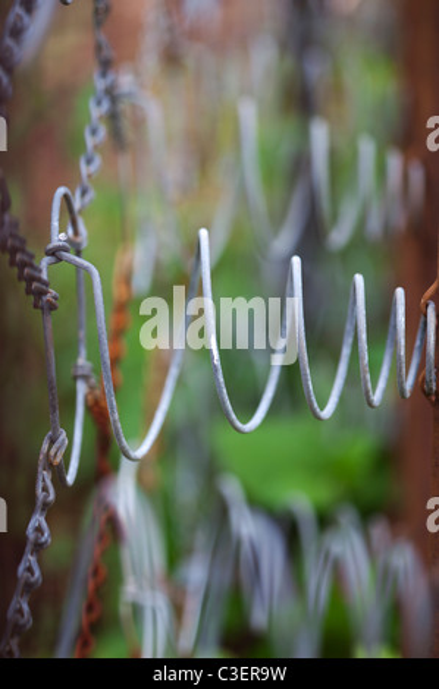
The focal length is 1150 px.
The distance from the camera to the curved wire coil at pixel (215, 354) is 34.2 cm.
